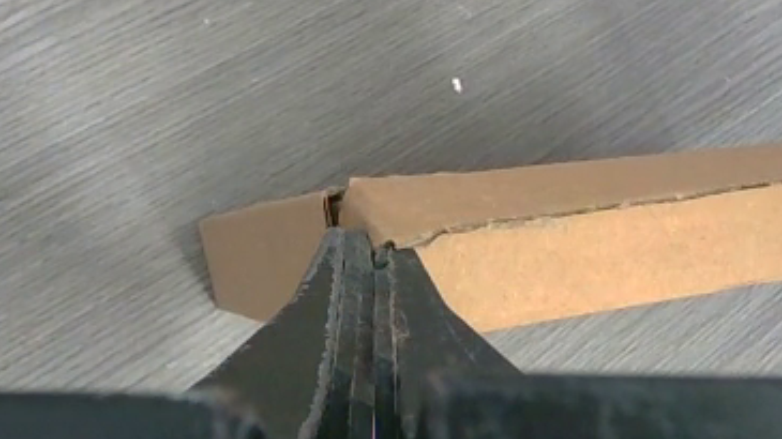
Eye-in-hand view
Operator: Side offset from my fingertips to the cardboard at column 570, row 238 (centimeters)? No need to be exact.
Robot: Around 4 centimeters to the right.
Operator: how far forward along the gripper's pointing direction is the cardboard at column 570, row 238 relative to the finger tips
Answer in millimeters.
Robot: Something like 15 millimeters.
